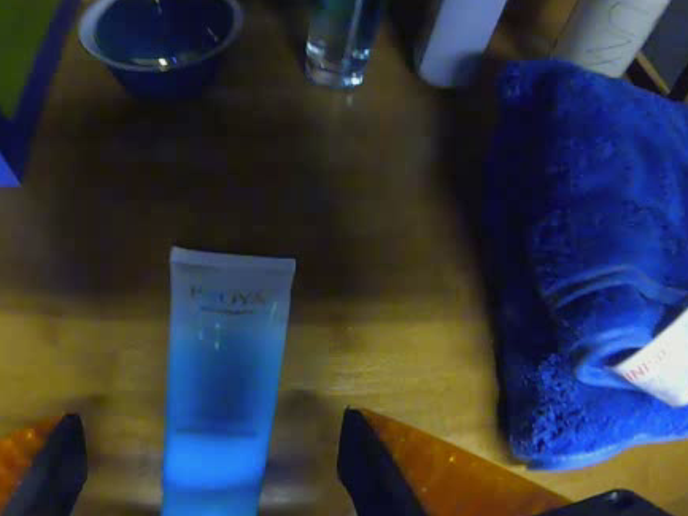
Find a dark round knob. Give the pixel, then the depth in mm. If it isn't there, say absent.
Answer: absent
